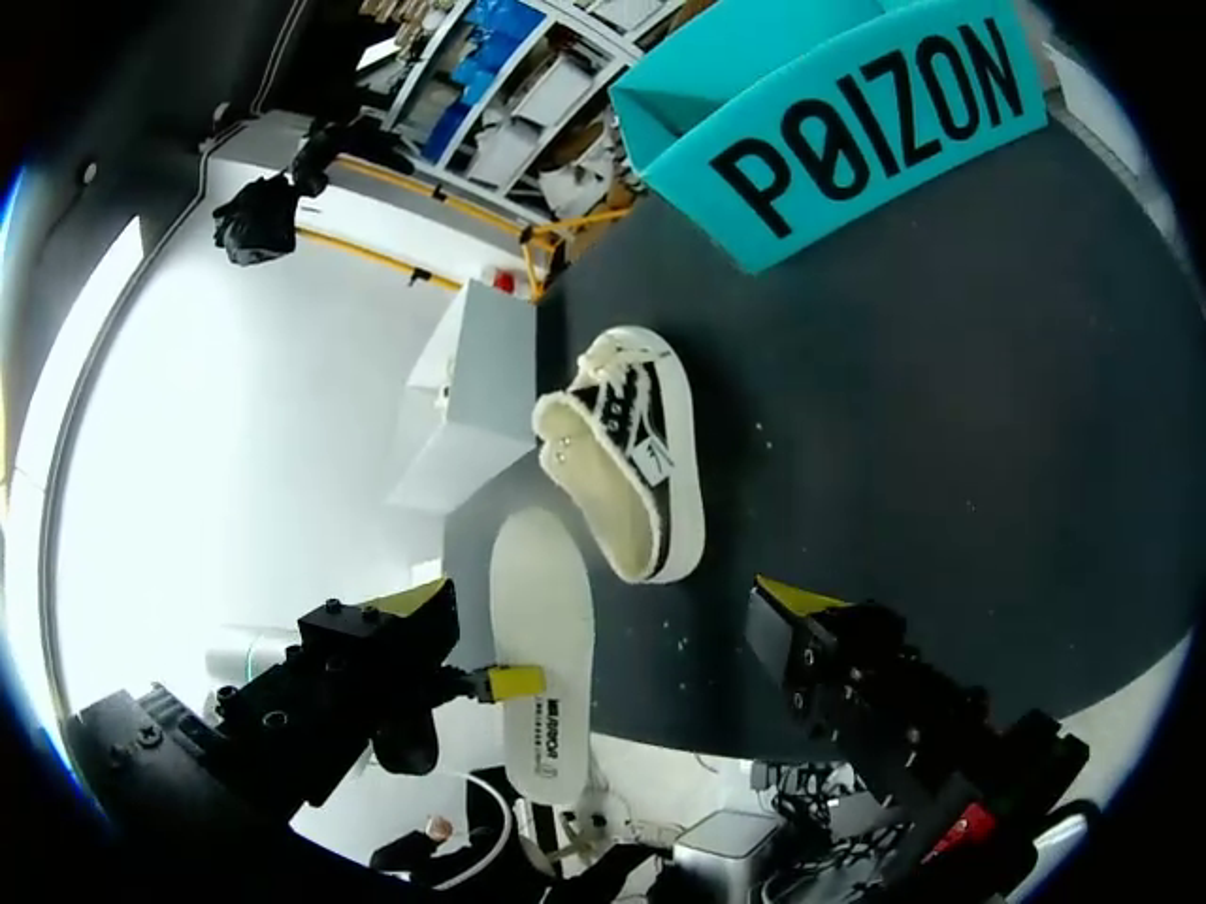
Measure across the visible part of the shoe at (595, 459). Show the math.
Real span ≈ 13.1 cm
Edge pixels: (541, 466), (693, 449)
Span in the image = sqrt((693 - 541)^2 + (466 - 449)^2) = 153 px
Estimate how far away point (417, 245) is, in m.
1.920
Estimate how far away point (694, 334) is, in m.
0.378
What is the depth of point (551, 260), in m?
2.255
